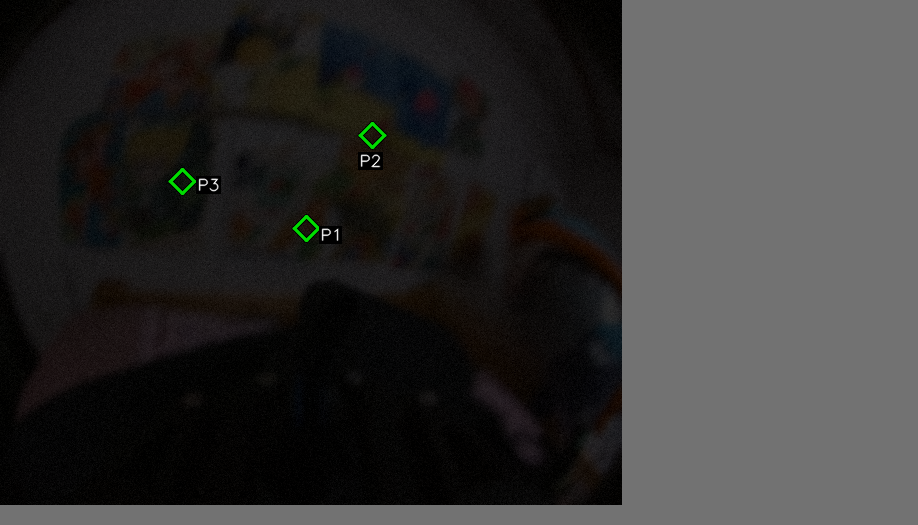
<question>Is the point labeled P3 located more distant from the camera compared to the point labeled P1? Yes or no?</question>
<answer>no</answer>
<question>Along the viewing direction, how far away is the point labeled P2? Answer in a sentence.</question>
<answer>The depth is 57.6 cm.</answer>
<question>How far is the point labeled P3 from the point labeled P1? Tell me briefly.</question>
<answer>About 36.7 cm.</answer>
